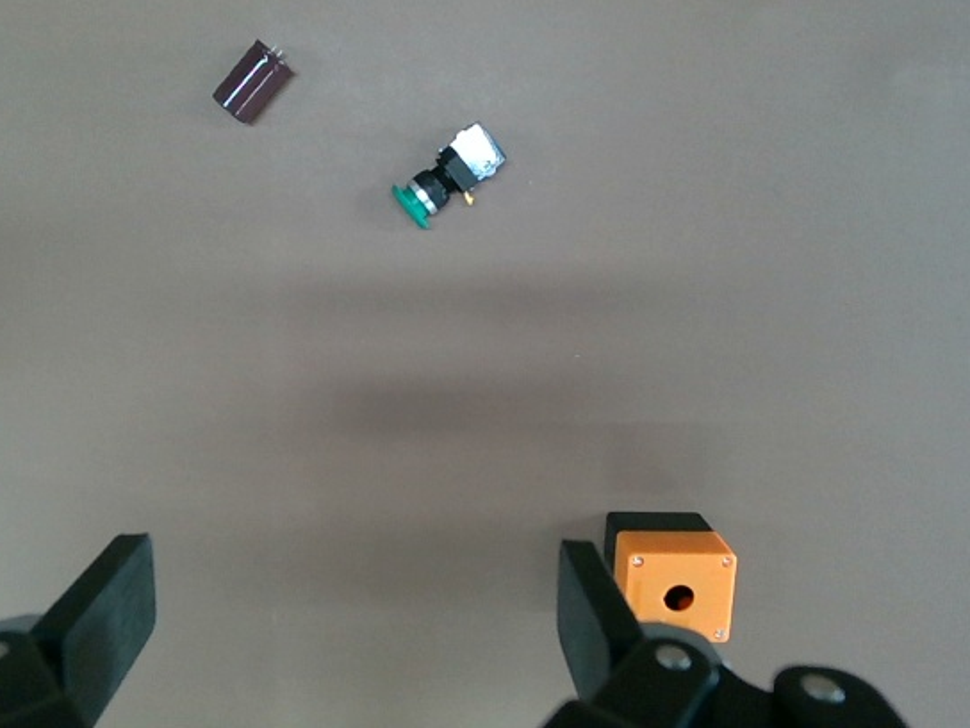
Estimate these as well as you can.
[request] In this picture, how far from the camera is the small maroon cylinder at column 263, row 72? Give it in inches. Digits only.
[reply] 18.5
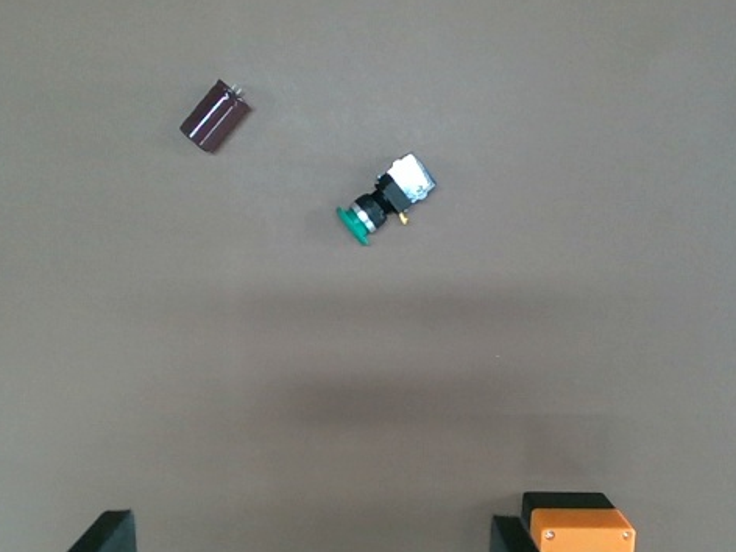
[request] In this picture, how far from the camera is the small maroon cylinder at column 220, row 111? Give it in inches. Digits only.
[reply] 18.6
